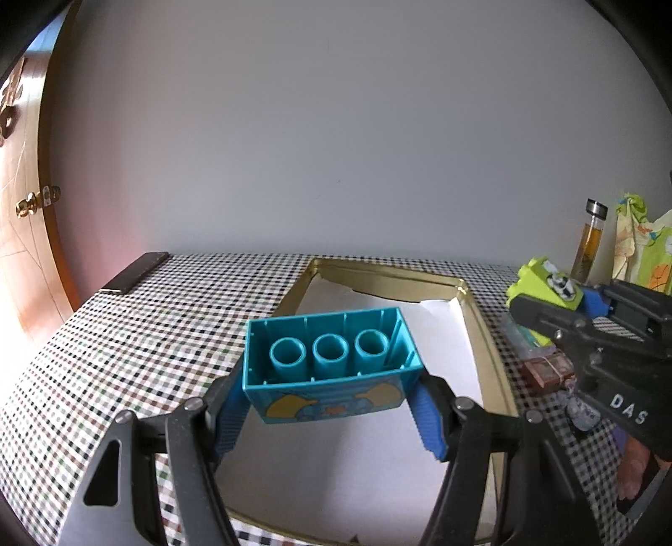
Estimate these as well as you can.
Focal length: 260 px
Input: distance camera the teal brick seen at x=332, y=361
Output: 8.9 centimetres.
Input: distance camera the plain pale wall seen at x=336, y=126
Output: 35.9 centimetres.
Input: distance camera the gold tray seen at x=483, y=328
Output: 19.8 centimetres.
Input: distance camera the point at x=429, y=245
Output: 45.4 centimetres.
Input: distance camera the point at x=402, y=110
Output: 34.0 centimetres.
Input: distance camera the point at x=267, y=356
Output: 10.4 centimetres.
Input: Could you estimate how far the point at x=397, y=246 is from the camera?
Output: 45.8 centimetres.
